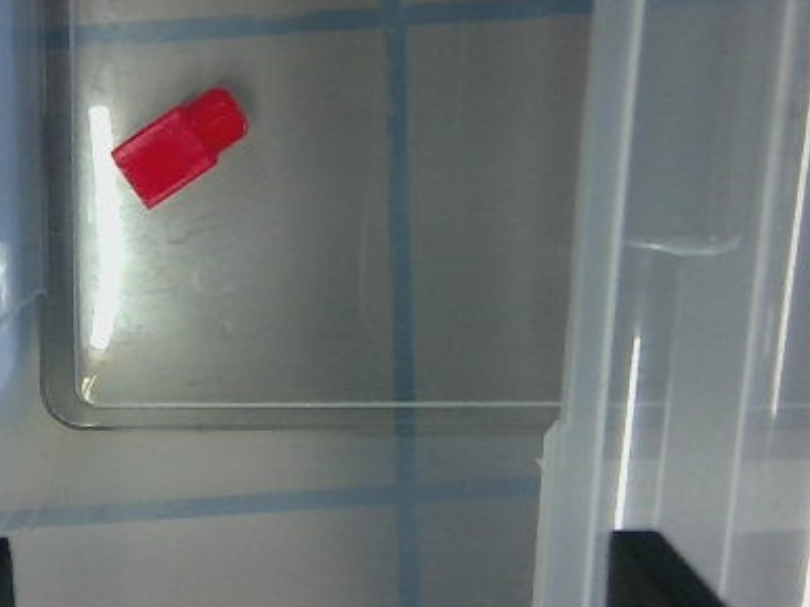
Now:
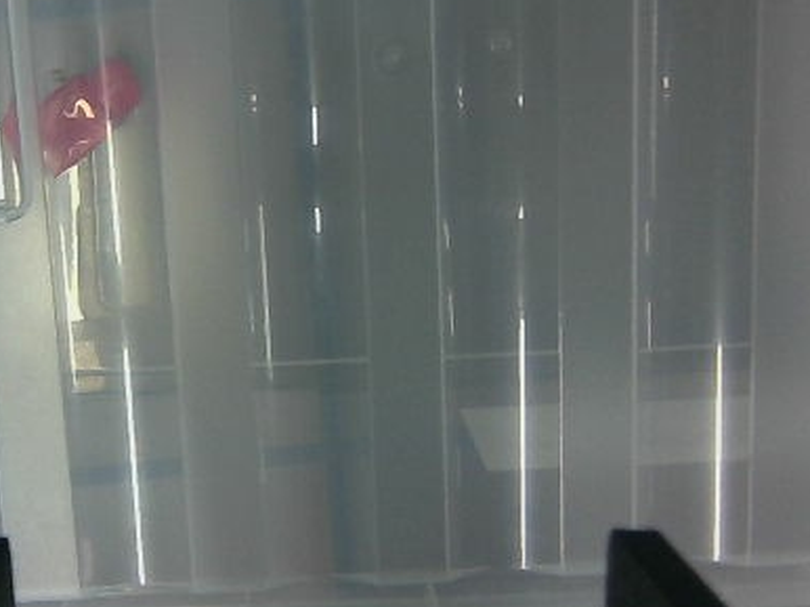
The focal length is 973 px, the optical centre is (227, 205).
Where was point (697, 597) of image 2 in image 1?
on the gripper
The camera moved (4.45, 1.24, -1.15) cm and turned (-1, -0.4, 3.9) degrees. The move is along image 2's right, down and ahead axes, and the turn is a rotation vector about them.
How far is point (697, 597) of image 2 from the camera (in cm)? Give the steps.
In image 1: it moves with the camera, so can't triangulate
Depth by eye ≈ 12.4 cm
